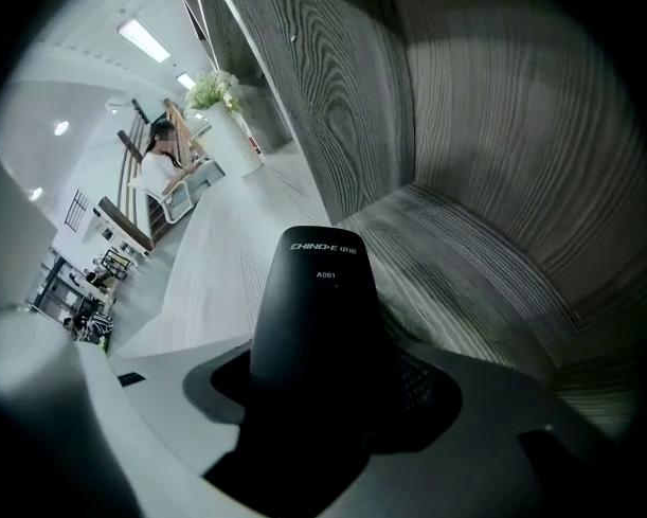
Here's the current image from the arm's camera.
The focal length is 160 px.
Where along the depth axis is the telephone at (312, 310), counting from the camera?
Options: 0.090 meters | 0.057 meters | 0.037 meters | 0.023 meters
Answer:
0.090 meters
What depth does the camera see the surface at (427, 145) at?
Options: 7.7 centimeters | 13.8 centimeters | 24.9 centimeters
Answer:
13.8 centimeters
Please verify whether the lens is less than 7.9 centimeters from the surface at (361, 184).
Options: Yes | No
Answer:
No
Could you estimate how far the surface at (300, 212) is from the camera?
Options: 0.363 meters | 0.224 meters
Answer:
0.224 meters
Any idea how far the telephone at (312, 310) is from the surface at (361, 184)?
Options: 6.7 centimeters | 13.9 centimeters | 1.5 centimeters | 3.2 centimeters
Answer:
13.9 centimeters
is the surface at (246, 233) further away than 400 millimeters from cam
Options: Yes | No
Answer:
No
